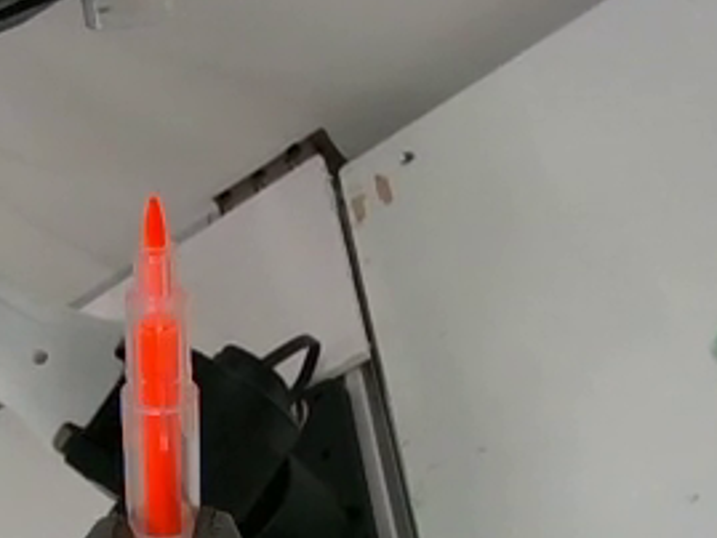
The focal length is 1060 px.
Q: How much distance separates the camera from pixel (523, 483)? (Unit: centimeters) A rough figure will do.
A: Around 47 cm.
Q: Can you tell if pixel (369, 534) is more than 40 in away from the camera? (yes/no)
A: No.
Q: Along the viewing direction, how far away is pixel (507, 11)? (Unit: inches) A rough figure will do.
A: Depth: 27 in.
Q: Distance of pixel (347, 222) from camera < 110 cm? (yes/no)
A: Yes.
